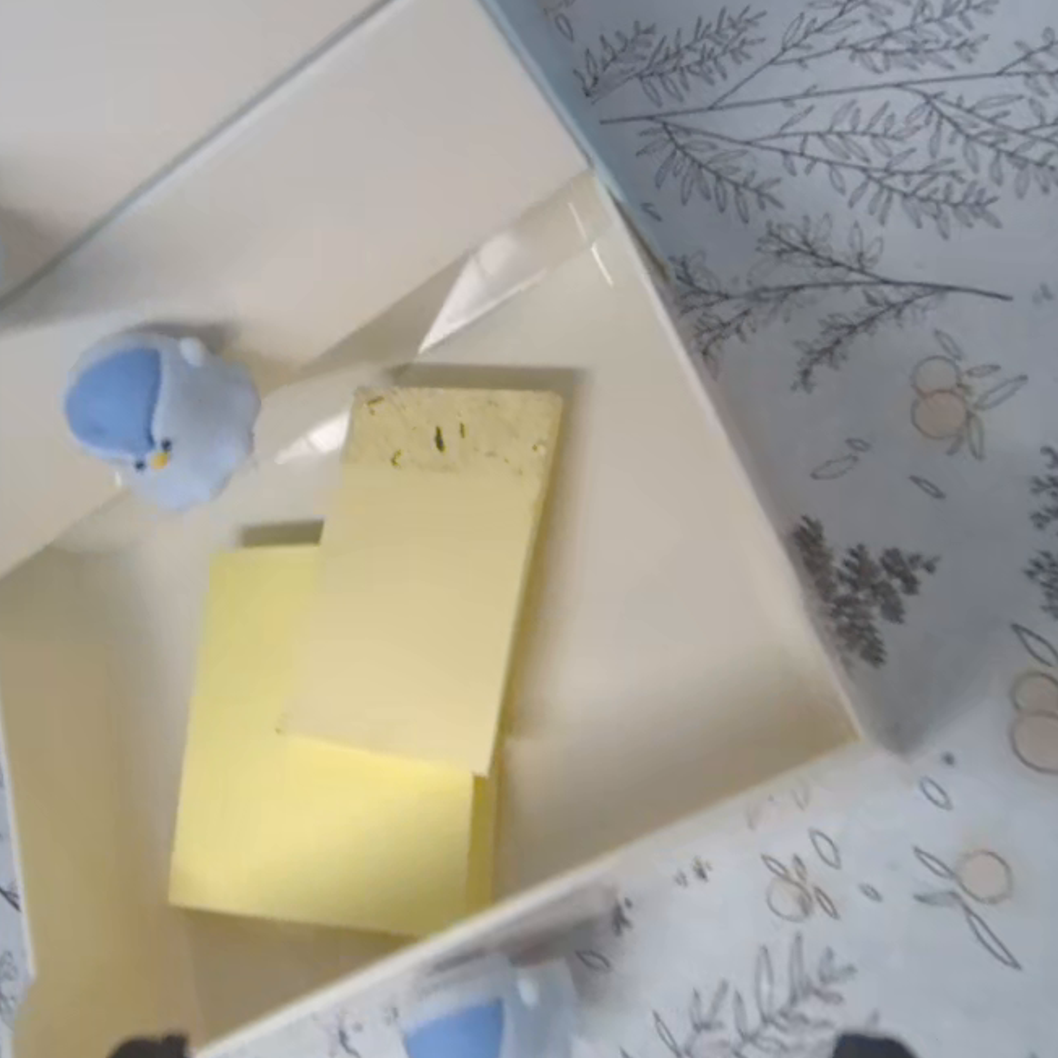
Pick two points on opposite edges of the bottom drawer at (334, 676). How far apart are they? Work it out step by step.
Real span ≈ 17.2 cm
Edge pixels: (17, 856), (732, 452)
Span in the image = √((732 − 17)² + (856 − 452)²) = 821 px
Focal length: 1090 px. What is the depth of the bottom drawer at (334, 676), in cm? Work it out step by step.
Distance = focal length × real span / span in the image = 1090 × 17.2 / 821 = 22.8 cm
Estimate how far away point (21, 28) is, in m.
0.137
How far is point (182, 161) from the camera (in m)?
0.164
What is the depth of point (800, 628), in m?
0.207
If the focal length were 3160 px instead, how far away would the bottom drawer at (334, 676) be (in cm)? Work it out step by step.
Distance = focal length × real span / span in the image = 3160 × 17.2 / 821 = 66.2 cm
